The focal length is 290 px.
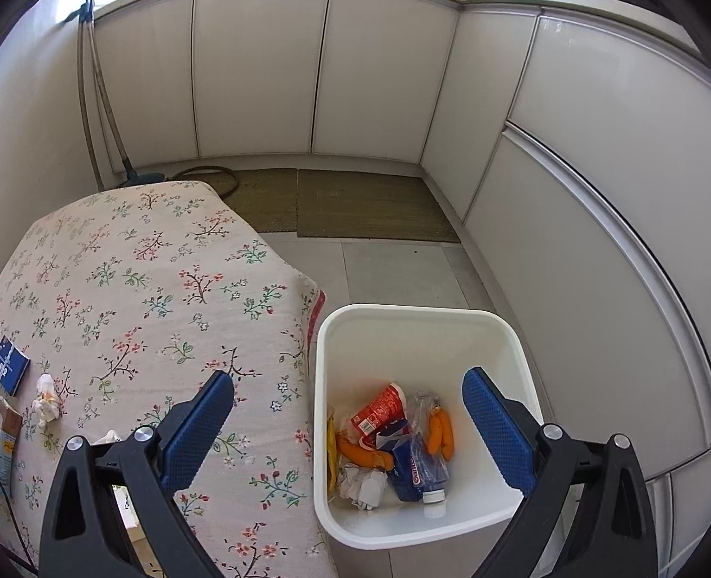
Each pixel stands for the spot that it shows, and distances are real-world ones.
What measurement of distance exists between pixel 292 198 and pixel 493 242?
0.601 meters

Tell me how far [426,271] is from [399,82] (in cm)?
61.7

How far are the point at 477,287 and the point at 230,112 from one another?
3.018 ft

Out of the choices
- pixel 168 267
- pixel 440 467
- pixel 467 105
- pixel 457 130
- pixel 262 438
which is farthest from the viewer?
pixel 457 130

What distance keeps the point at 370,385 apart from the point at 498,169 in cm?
55.0

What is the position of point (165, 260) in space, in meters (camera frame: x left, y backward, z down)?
(0.227, -0.287, -0.036)

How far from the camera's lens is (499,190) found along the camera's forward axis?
0.574 metres

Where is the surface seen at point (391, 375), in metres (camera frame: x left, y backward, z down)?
(-0.049, -0.372, 0.117)

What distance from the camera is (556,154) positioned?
388 millimetres

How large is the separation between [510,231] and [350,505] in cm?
60.4

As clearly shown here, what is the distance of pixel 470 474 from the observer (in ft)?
0.996

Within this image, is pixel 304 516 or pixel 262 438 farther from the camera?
pixel 262 438

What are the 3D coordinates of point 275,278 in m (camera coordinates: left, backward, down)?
(0.086, -0.301, -0.012)

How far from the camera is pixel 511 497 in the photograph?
200mm

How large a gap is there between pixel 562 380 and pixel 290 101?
1.010m

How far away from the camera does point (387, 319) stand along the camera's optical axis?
29.3 centimetres

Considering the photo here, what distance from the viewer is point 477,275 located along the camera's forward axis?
2.478 feet

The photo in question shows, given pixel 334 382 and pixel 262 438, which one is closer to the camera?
pixel 262 438

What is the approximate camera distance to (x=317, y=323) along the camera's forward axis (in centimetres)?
58.4

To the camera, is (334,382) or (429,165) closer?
(334,382)

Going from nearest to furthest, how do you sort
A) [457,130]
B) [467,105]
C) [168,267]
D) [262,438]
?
[262,438] → [168,267] → [467,105] → [457,130]

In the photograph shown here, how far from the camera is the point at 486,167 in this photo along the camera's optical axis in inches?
23.97

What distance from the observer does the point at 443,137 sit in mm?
804
